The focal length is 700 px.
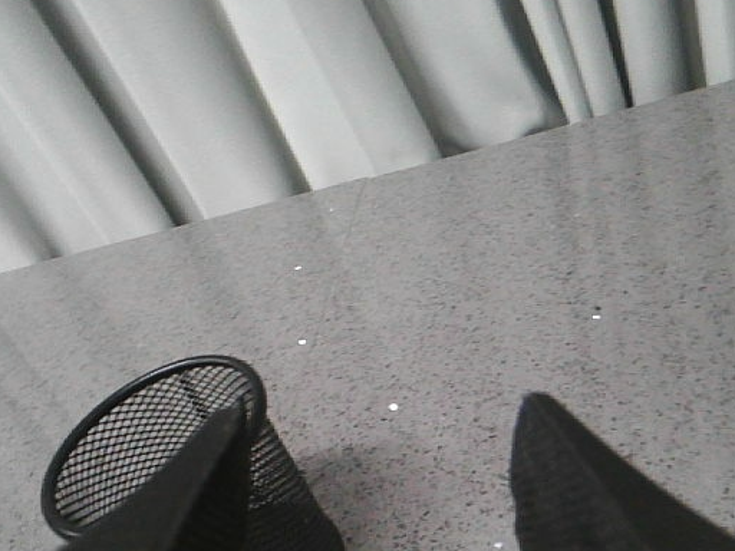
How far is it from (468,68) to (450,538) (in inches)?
17.57

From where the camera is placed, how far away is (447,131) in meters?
0.673

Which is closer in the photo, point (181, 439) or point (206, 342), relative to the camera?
point (181, 439)

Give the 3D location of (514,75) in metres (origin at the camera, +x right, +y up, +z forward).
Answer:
(0.133, 0.181, 0.629)

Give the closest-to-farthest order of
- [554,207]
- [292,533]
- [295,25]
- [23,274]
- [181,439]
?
[292,533] < [181,439] < [554,207] < [295,25] < [23,274]

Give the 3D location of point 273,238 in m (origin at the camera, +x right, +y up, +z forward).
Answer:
(-0.084, 0.033, 0.626)

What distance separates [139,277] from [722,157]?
494 millimetres

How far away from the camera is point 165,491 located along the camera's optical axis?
0.086m

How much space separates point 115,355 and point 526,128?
410mm

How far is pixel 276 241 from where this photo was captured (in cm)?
62.1

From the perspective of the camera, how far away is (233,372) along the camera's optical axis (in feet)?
0.987

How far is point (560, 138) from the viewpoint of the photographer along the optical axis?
1.948ft

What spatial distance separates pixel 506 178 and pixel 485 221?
64mm

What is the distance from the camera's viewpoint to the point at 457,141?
2.220 feet

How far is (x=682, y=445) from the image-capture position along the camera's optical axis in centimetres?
30.5

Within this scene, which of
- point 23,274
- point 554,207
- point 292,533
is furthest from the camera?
point 23,274

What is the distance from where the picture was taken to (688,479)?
29.1cm

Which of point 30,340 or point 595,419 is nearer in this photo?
point 595,419

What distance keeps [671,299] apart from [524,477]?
1.026 feet

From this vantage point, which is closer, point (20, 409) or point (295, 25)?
point (20, 409)

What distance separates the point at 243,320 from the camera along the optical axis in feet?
1.733

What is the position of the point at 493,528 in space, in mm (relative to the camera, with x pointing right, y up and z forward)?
(54, -109, 305)

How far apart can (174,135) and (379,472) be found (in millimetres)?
434
